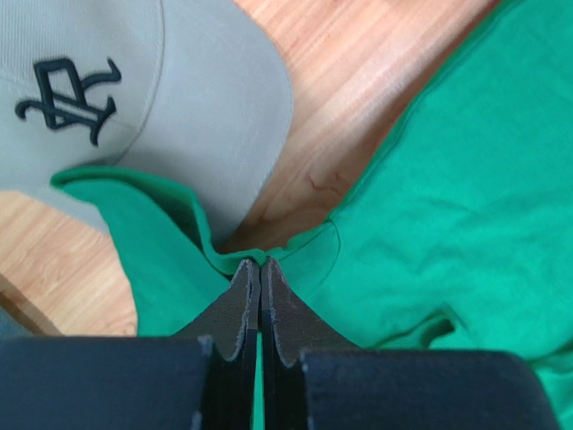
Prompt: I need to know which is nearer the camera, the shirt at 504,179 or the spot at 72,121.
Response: The spot at 72,121.

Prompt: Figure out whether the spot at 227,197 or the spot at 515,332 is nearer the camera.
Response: It looks like the spot at 227,197 is nearer.

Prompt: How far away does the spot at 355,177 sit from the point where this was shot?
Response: It's roughly 25.4 cm from the lens.

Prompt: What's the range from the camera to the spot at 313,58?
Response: The depth is 23.7 cm.

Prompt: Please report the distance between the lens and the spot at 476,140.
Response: It's roughly 24.7 cm from the lens.

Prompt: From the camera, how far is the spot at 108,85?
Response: 18.6 cm from the camera.

